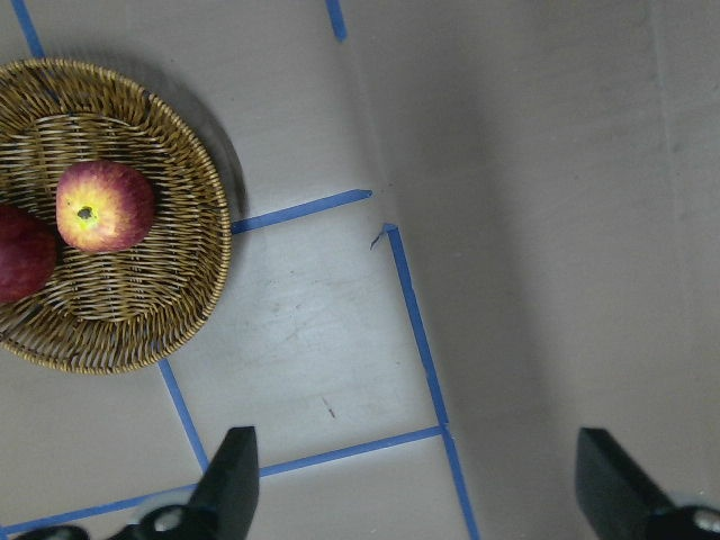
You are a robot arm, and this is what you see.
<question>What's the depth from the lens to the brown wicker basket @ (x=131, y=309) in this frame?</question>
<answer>Roughly 46.6 cm.</answer>
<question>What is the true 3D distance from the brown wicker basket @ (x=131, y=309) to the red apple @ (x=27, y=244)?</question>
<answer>Close to 9.8 cm.</answer>
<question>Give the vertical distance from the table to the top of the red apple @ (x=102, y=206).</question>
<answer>Its top is 6.9 cm up.</answer>
